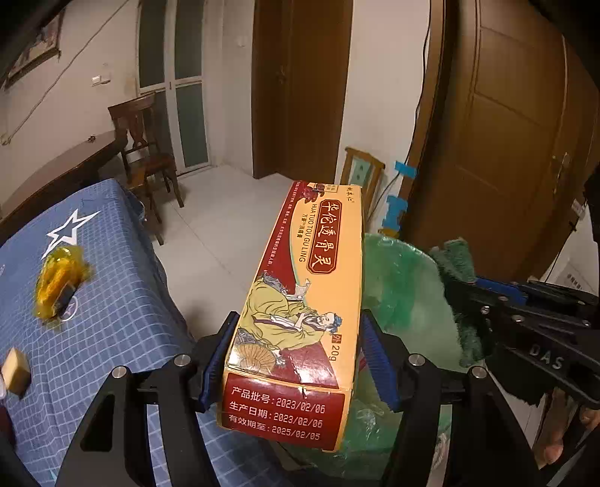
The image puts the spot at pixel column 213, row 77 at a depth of 5.1 ft.
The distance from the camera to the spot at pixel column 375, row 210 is 3.9 ft.
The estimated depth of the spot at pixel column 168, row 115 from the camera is 5.1 ft.
